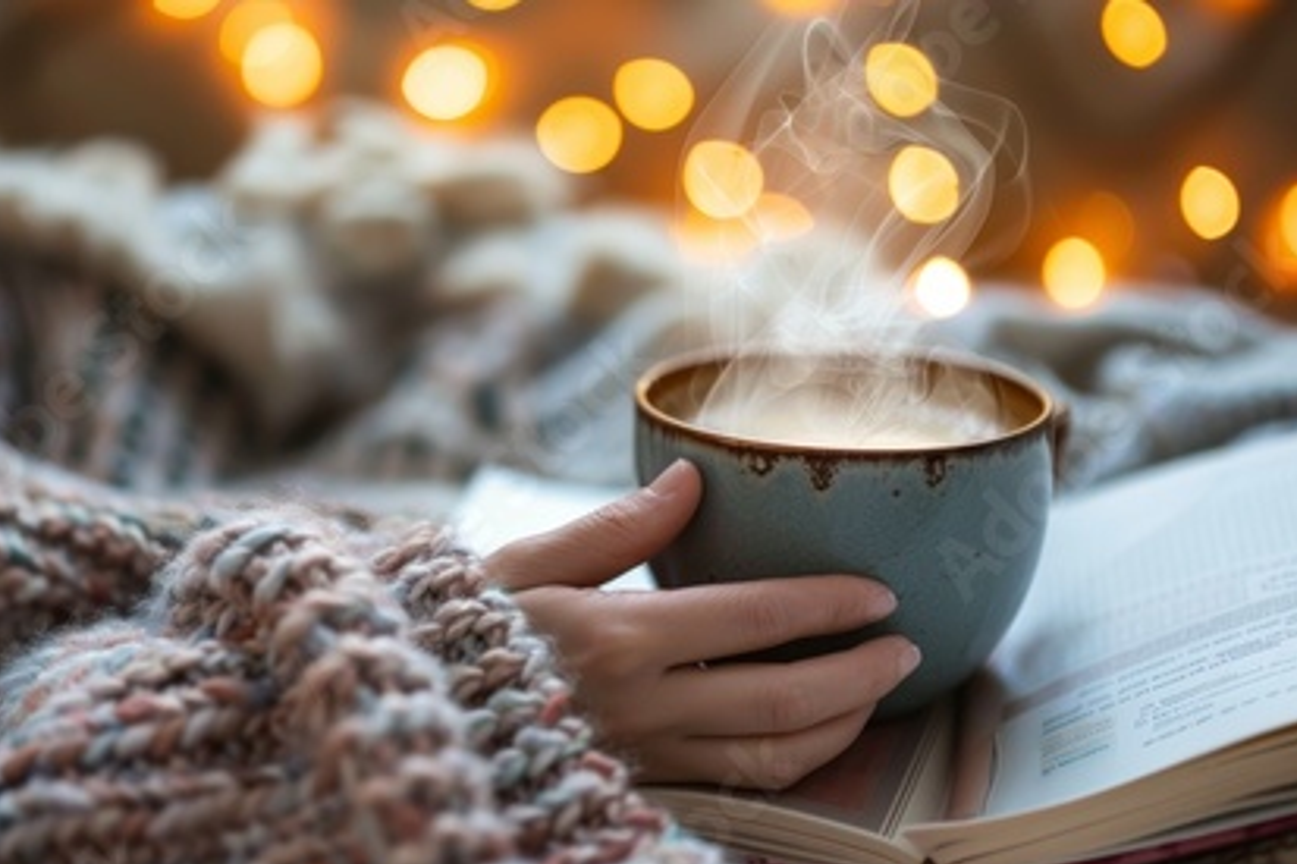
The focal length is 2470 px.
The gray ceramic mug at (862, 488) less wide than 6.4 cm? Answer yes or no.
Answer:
No.
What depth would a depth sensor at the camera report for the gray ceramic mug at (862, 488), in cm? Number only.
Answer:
62.7
